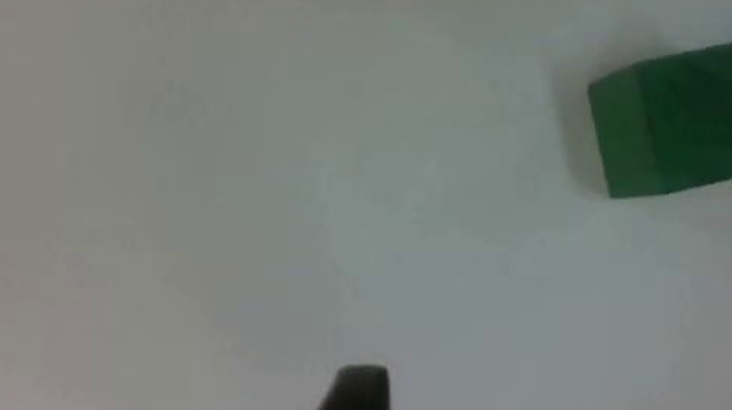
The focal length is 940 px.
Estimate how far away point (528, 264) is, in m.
0.374
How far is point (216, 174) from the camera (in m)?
0.355
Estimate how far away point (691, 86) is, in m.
0.340
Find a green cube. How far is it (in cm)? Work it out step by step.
Pixel: (683, 117)
Edge pixels: (670, 56), (698, 186)
Apparent size = √((698 − 670)² + (186 − 56)²) = 133 px
Real size ≈ 4.8 cm
Depth = focal length × real size ÷ apparent size = 940 × 4.8 ÷ 133 = 33.9 cm
